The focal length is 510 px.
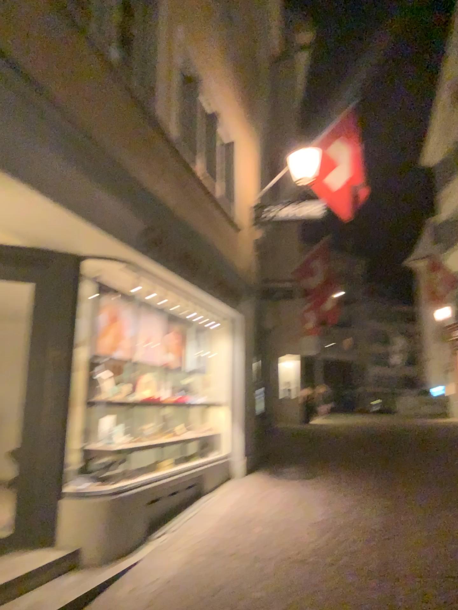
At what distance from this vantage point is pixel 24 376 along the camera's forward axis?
406 centimetres

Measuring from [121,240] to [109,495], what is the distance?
2147 mm

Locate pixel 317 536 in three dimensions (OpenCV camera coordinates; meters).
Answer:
(0.81, 2.17, 4.63)

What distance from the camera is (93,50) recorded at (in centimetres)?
425

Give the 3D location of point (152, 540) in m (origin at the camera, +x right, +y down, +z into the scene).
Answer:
(-0.67, 2.17, 4.54)

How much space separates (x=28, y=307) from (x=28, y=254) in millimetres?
432

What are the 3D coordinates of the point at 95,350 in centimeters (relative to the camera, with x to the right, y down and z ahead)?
(-125, 49, 480)

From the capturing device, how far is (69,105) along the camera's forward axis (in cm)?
367

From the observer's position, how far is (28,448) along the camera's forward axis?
13.0ft

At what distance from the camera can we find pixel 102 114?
415 cm

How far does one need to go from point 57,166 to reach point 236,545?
3.41 metres

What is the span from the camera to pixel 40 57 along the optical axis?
10.9ft

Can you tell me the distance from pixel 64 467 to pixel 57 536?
0.50 metres

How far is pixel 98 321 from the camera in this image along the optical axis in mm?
4867

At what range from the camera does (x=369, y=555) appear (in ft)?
13.8

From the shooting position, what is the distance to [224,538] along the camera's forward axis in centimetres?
457
